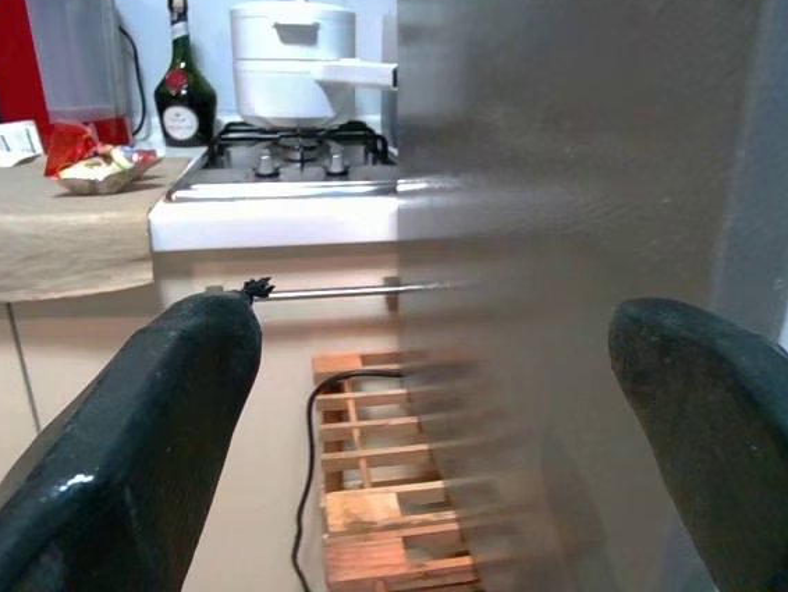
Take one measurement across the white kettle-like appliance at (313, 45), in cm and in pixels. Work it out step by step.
Real span: about 17.1 cm
Endpoints: (311, 2), (318, 127)
Span in the image = sqrt((318 - 311)^2 + (127 - 2)^2) = 125 px
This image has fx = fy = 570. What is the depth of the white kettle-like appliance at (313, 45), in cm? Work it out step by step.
Depth = focal length * real span / span in the image = 570 * 17.1 / 125 = 78.0 cm
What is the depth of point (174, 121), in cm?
92.7
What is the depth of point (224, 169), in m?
0.701
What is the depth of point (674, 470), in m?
0.085
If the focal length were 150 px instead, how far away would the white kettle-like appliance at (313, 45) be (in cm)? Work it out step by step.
Depth = focal length * real span / span in the image = 150 * 17.1 / 125 = 20.5 cm
